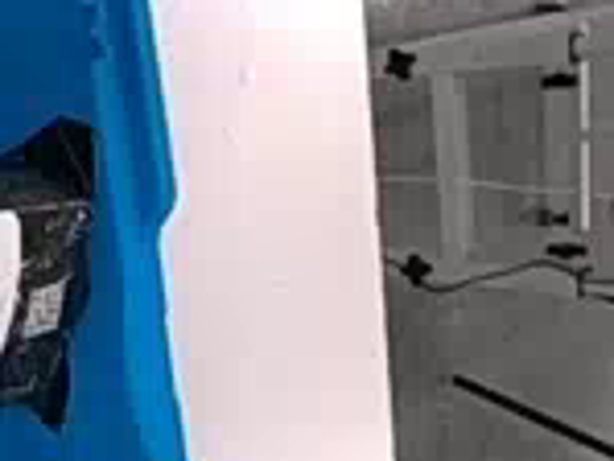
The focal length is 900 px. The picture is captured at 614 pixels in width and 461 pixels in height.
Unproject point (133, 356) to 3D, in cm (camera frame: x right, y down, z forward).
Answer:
(-4.6, 3.4, 23.3)

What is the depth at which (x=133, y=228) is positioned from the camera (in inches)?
8.93

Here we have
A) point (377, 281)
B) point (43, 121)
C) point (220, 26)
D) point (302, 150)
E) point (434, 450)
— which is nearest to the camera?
point (43, 121)

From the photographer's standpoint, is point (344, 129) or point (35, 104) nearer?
point (35, 104)

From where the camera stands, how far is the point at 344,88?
0.398m

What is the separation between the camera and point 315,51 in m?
0.381

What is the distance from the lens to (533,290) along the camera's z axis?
2.210 meters

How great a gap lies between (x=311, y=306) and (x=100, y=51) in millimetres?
203

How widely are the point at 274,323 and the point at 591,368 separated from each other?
2.270 metres

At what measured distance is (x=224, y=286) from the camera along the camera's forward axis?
0.352m

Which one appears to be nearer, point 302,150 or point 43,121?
point 43,121

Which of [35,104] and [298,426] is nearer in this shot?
[35,104]

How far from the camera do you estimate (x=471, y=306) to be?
2.026m

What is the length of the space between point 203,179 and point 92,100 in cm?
12.3

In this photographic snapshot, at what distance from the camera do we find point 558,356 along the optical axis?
2.356 m

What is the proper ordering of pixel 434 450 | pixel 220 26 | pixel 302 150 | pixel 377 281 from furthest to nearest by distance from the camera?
pixel 434 450
pixel 377 281
pixel 302 150
pixel 220 26

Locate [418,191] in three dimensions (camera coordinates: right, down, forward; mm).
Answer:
(207, -76, 1815)

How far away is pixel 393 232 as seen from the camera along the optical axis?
5.807 ft

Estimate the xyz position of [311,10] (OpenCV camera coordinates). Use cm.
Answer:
(0.0, -9.1, 37.7)

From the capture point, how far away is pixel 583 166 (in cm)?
219.1

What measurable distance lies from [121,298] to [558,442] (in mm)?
2334

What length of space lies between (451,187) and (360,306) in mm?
775

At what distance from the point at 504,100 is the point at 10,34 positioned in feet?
6.159
